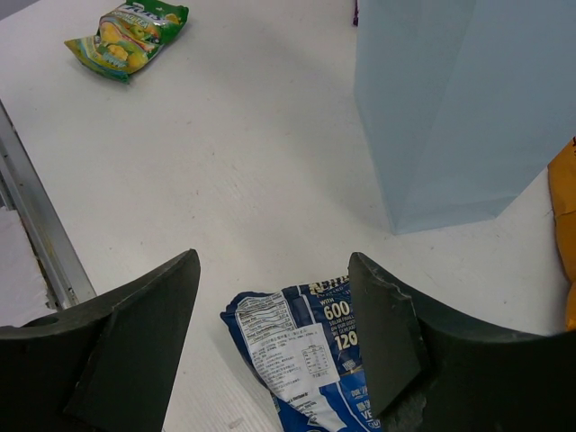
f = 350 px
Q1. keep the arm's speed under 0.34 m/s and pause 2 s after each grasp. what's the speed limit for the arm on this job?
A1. 0.34 m/s

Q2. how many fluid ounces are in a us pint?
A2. 16 fluid ounces

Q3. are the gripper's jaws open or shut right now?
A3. open, spread apart

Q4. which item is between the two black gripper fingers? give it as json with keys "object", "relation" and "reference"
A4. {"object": "blue and white packet", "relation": "between", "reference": "black gripper fingers"}

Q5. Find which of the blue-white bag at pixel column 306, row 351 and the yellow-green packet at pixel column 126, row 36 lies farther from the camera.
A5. the yellow-green packet

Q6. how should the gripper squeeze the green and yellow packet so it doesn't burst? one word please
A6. gently

